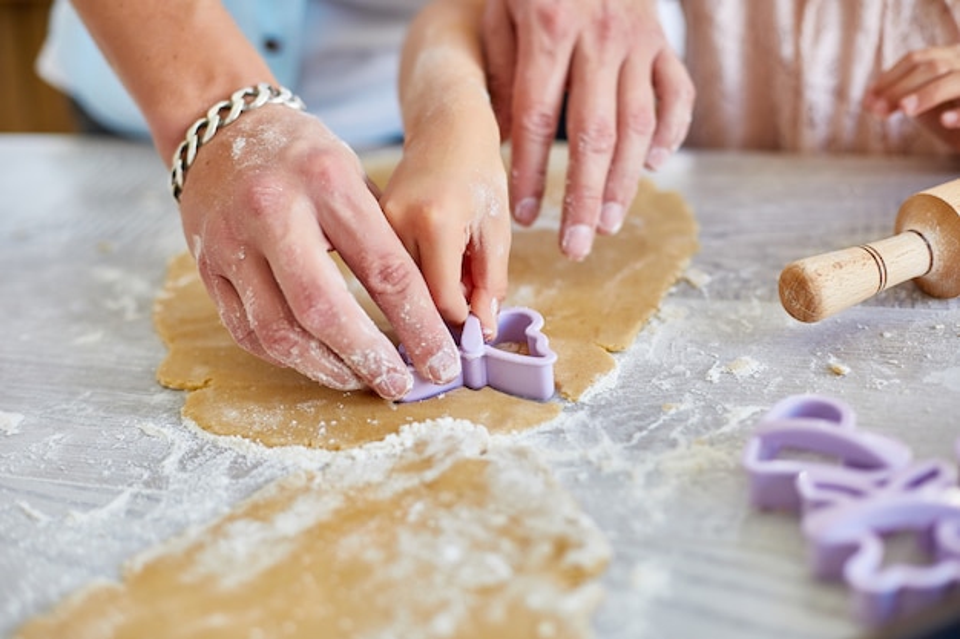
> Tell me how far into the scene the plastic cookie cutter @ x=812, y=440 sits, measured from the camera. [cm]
71.0 cm.
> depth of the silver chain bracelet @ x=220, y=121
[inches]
33.2 in.
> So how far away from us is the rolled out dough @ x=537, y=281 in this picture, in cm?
91.3 cm.
